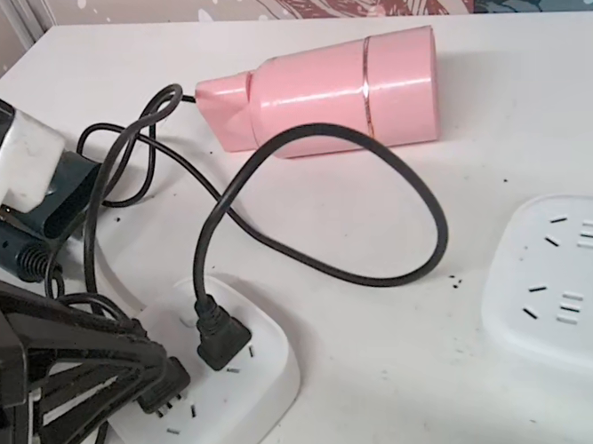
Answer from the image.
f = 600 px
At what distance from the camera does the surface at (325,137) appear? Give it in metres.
0.401 metres
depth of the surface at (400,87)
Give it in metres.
0.387 metres
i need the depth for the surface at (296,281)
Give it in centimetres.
37.4 centimetres
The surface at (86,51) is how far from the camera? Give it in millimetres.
669 millimetres
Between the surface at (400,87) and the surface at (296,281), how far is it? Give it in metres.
0.127 metres
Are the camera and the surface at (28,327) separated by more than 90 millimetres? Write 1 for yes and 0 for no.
1
